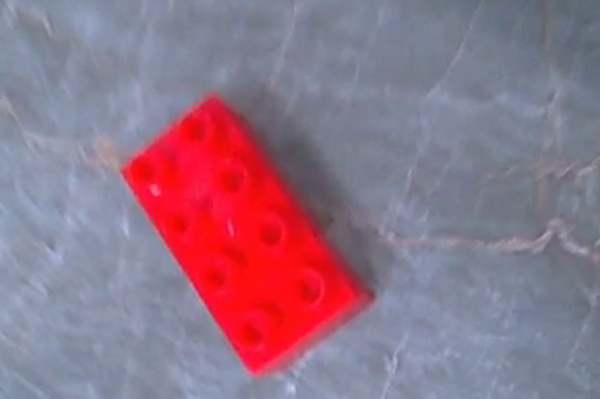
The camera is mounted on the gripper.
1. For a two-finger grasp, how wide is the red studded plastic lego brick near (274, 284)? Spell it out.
three centimetres
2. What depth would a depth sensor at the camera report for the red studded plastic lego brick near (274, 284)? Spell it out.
nineteen centimetres
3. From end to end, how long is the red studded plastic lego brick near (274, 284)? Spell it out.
six centimetres
